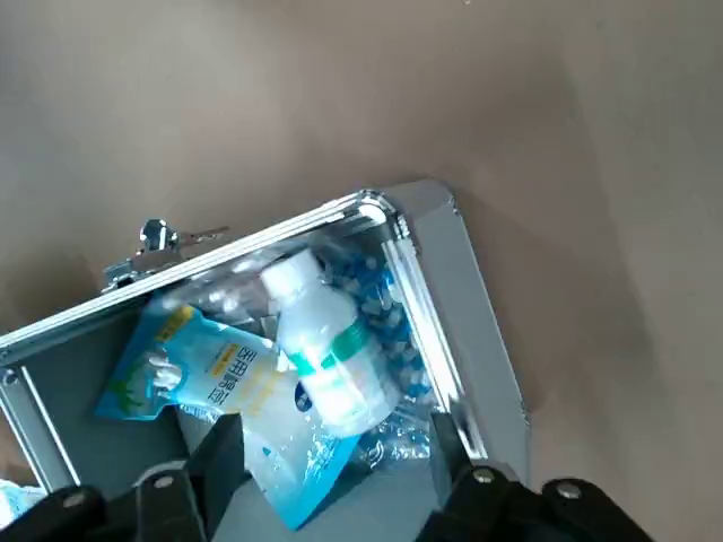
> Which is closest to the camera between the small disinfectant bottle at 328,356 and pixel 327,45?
the small disinfectant bottle at 328,356
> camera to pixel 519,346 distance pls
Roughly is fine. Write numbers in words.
two hundred fifty-five millimetres
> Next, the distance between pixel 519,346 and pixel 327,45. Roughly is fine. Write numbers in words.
two hundred seven millimetres
